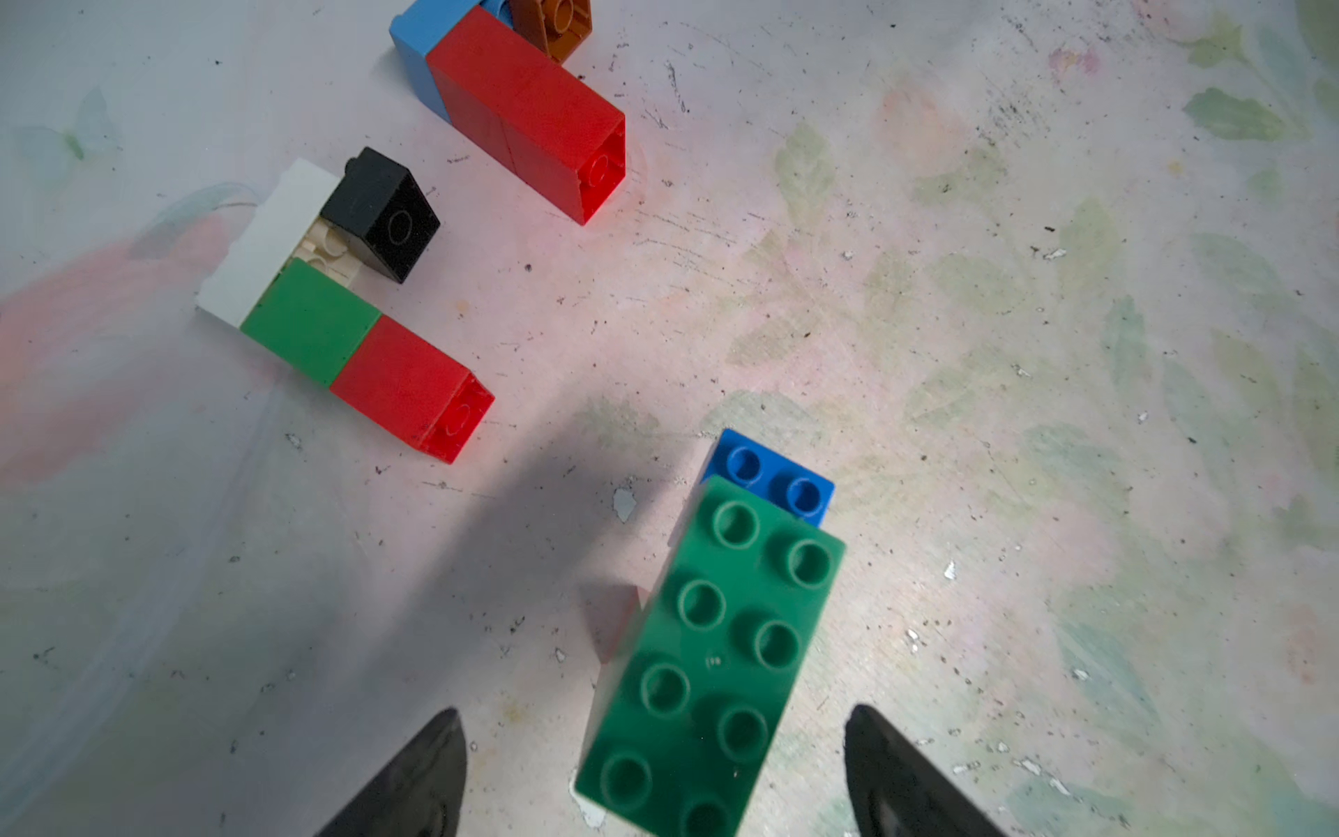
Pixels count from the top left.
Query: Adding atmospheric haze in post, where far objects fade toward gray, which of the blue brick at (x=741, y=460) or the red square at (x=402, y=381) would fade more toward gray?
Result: The red square.
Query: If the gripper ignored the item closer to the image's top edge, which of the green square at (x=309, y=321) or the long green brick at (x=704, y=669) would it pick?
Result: The long green brick.
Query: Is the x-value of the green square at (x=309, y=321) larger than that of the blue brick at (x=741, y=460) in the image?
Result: No.
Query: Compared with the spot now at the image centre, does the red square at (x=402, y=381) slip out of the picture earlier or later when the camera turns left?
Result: Later.
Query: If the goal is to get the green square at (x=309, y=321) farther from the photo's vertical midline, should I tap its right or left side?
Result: Right.
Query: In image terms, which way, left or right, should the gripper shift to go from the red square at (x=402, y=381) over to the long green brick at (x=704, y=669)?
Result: Right.
